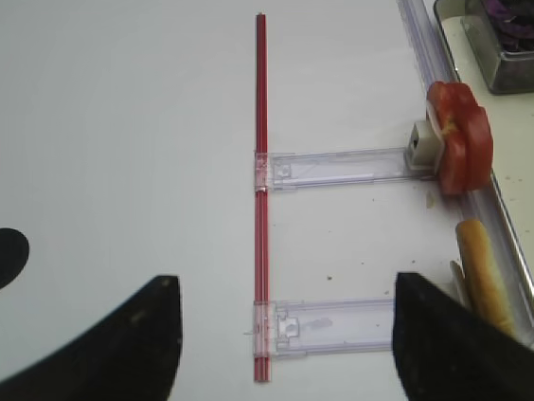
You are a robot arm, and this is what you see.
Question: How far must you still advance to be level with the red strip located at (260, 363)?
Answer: 6.1 inches

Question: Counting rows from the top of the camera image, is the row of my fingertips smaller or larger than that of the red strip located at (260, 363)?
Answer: Smaller

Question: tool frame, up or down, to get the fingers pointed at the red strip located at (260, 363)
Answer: Down

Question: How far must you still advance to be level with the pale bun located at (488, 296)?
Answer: 4.3 inches

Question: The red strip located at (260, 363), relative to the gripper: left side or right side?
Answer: Left

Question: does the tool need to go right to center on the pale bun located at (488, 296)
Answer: Yep

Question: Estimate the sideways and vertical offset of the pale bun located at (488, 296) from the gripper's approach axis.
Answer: Right 4.3 inches and down 2.7 inches

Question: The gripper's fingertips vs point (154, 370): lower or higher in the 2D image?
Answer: Higher

